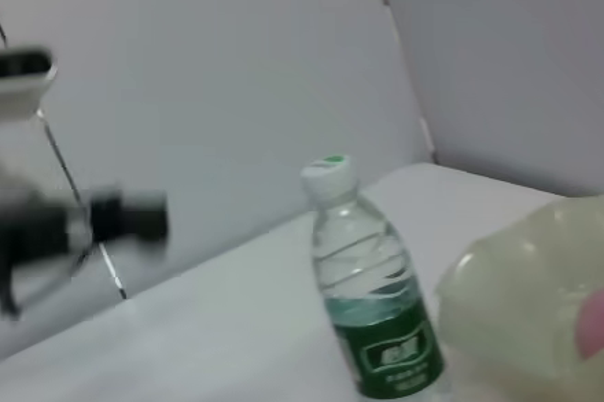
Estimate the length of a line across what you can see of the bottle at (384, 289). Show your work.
Physical size ~ 5.9 cm
Endpoints: (325, 310), (417, 279)
Size in the image = sqrt((417 - 325)**2 + (310 - 279)**2) = 97 px
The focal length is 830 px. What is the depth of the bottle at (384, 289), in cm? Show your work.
Distance = focal length * physical size / size in the image = 830 * 5.9 / 97 = 50.5 cm
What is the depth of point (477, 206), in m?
0.81
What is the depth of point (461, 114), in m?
0.89
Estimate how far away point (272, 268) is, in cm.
85.9
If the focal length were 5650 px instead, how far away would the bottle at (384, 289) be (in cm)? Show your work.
Distance = focal length * physical size / size in the image = 5650 * 5.9 / 97 = 343.7 cm
